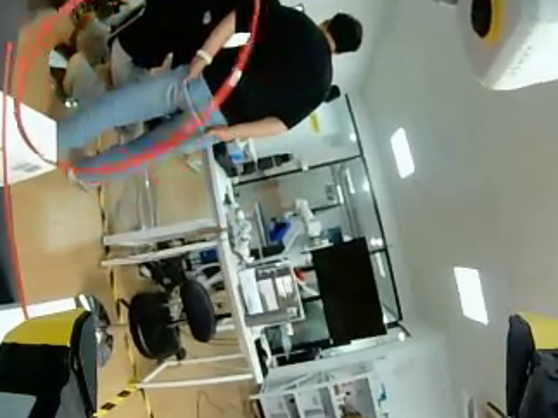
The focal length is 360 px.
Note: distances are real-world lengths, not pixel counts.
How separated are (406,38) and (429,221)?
2.166 metres

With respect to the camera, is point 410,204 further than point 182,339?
Yes

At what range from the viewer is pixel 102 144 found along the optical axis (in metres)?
2.110

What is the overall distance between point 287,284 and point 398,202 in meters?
3.612

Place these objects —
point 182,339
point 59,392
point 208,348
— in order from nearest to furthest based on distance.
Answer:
point 59,392 < point 182,339 < point 208,348

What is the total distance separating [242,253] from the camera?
1837 millimetres

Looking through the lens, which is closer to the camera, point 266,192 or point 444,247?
point 444,247

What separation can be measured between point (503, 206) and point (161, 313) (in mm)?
2454

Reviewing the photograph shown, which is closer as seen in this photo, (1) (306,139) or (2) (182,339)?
(2) (182,339)

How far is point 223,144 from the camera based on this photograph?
6.277ft

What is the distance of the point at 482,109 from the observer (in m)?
2.373

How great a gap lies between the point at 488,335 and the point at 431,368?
1.526 meters

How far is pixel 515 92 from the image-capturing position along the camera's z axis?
188.6 centimetres

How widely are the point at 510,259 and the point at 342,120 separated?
363.1 centimetres

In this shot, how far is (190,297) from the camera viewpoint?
1.705 m

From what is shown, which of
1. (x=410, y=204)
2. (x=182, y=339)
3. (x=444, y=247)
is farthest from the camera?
(x=410, y=204)

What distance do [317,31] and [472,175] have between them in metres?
2.126

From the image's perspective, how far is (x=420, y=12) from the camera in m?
2.881

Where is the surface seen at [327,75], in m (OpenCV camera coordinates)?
(0.203, -0.565, 1.462)

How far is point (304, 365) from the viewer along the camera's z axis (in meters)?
4.649

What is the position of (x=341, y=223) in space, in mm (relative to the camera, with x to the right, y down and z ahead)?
(924, 226, 5397)

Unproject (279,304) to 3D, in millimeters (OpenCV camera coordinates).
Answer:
(-5, 557, 2066)

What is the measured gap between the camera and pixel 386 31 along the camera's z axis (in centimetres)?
395.5
